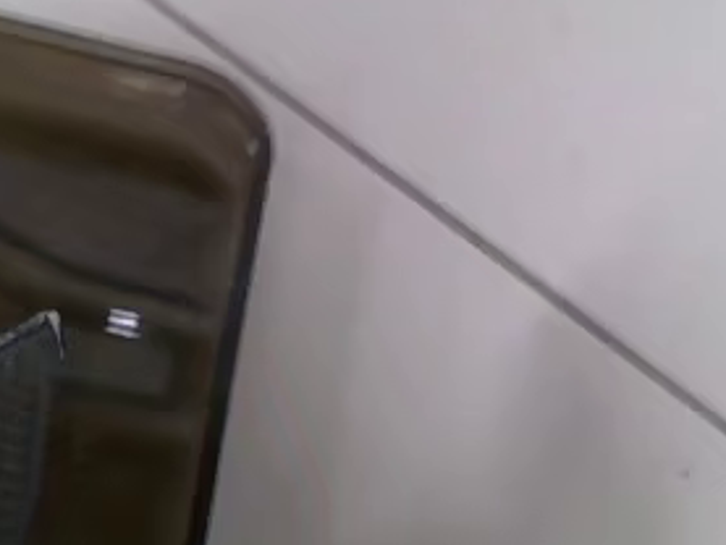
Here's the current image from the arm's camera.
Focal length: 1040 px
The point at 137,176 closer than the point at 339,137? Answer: yes
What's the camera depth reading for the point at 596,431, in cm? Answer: Somewhere near 15.6 centimetres.
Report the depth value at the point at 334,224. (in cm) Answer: I'd say 16.4 centimetres.
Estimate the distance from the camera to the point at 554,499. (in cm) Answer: I'd say 14.7 centimetres.
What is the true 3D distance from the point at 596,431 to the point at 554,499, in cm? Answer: Best guess: 1.4 centimetres.
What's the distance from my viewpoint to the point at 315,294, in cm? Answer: Its depth is about 15.6 centimetres.
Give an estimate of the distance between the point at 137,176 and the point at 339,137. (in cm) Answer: The distance is about 4.4 centimetres.
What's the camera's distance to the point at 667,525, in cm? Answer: Roughly 14.9 centimetres.
